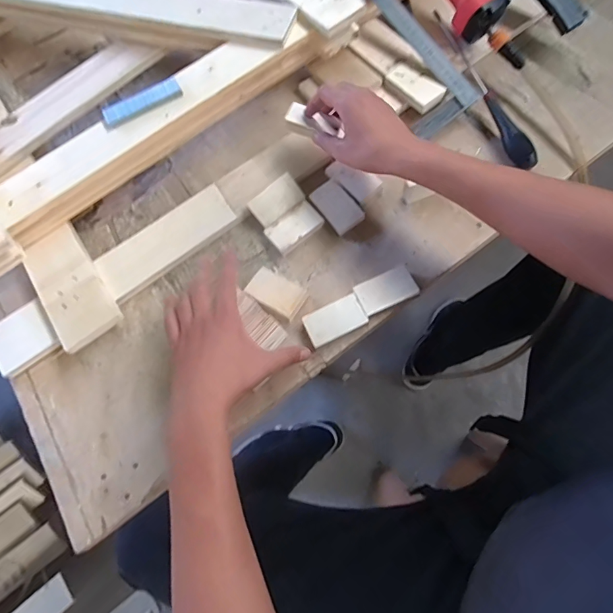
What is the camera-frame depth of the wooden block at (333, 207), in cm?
56.0
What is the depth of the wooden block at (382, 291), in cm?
50.7
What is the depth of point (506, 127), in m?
0.603
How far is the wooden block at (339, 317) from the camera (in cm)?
49.7
